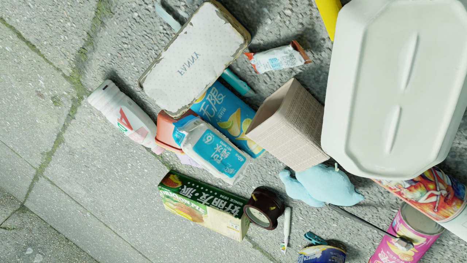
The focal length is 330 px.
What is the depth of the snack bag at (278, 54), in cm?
48.3
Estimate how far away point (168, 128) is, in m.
0.613
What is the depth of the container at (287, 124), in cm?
52.1
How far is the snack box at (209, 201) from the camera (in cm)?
86.7
